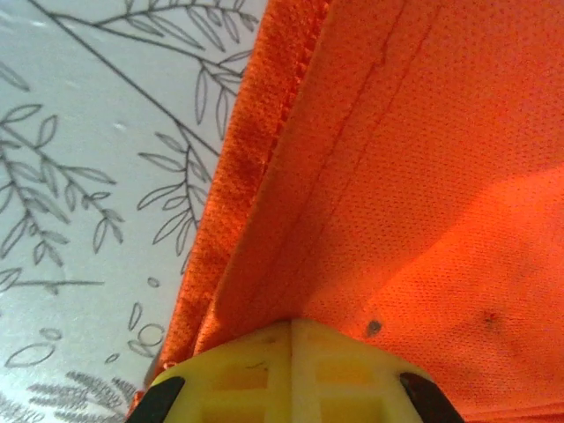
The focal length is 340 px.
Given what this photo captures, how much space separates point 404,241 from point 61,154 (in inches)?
3.11

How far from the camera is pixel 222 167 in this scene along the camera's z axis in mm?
71

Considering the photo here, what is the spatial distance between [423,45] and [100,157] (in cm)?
7.0

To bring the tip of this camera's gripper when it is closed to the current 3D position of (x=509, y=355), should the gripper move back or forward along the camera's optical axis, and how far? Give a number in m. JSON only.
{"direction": "forward", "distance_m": 0.030}

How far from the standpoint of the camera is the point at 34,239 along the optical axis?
0.064m

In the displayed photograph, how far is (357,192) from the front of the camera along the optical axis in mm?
80

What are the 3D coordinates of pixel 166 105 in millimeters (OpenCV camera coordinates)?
(-22, -20, 64)

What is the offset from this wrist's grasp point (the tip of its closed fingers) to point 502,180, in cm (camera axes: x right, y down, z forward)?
(6.1, -4.4, 0.4)

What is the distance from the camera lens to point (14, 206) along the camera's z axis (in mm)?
61

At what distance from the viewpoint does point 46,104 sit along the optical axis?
0.058m

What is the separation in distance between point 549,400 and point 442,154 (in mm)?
120

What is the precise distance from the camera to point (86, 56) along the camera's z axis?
2.27 inches

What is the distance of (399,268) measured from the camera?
3.65 inches

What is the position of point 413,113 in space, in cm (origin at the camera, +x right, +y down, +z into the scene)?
(3.0, -2.3, 7.9)

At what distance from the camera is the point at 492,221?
103mm

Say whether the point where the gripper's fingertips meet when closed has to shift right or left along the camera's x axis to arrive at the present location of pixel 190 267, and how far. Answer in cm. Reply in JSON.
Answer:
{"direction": "left", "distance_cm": 2.3}

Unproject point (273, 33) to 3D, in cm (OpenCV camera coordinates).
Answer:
(-0.2, -3.4, 6.5)

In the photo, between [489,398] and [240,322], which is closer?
[240,322]

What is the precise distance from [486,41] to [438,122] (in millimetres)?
21

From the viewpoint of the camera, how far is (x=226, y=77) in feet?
0.217

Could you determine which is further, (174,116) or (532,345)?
(532,345)

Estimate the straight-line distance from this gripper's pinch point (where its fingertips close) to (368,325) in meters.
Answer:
0.022

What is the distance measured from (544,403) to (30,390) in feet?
0.567

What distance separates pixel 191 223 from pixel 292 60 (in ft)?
0.129
